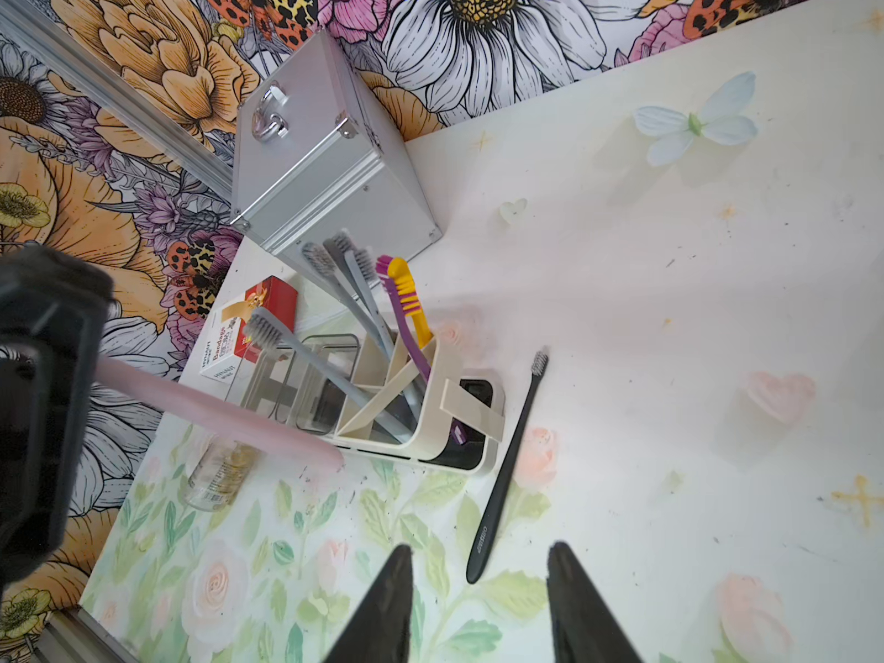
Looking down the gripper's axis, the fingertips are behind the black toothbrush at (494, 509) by 6 in.
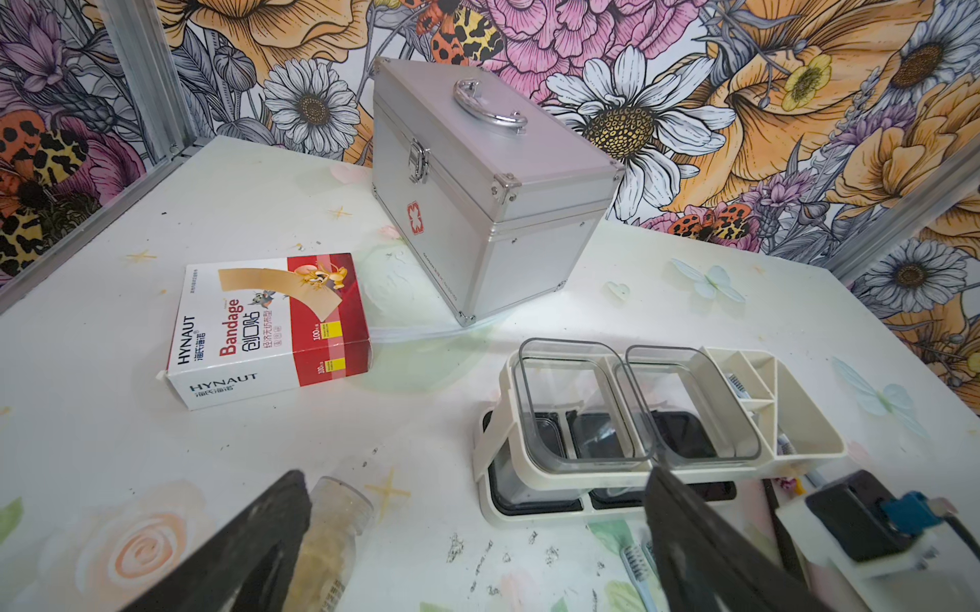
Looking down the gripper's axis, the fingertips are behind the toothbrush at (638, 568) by 3 in.
